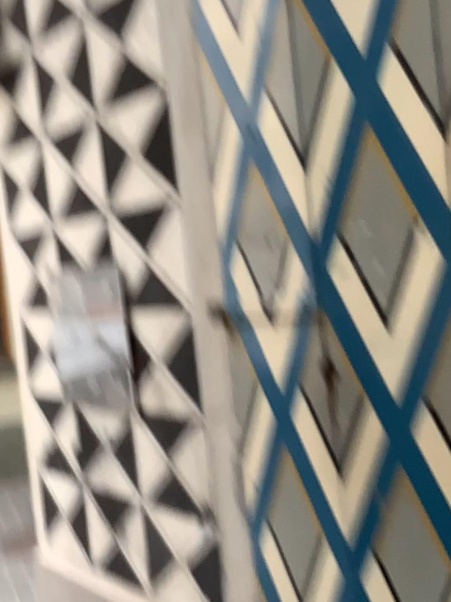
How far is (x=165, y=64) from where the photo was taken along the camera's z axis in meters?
2.41

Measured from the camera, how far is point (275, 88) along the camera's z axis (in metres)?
2.02

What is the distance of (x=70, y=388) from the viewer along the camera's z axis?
3.08 m

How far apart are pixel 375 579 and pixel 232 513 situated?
1.74 ft

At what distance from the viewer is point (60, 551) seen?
128 inches

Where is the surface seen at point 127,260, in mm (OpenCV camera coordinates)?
(-256, -106, 2690)

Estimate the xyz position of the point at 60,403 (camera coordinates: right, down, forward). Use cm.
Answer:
(-50, 31, 313)

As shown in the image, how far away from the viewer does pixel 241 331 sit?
2.25 meters

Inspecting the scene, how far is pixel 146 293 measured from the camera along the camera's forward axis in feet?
8.57

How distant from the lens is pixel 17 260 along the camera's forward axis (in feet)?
11.0

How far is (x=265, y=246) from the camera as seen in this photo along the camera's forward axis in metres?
2.12

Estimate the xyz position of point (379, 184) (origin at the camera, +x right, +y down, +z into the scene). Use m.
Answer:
(0.27, -0.20, 1.78)

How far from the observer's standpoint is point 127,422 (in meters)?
2.82
